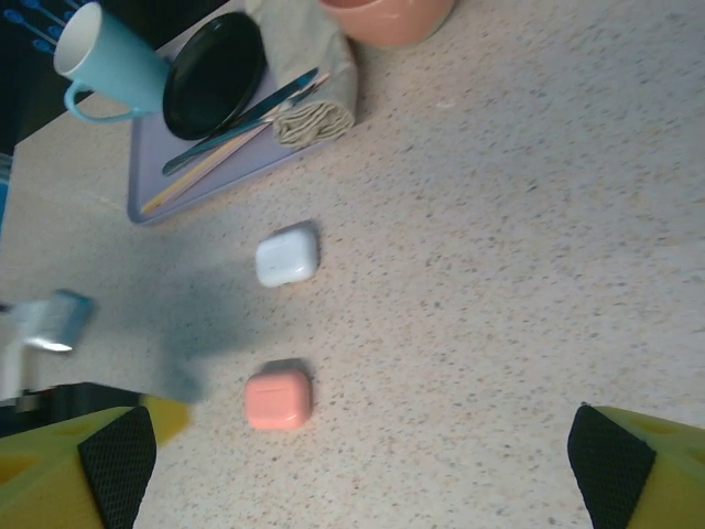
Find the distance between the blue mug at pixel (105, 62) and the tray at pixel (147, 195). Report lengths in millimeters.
144
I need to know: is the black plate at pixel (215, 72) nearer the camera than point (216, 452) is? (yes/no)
No
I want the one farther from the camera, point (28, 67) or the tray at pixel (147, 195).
point (28, 67)
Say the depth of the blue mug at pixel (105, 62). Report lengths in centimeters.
44.7
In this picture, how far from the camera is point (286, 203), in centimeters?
39.7
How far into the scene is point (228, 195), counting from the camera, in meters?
0.440
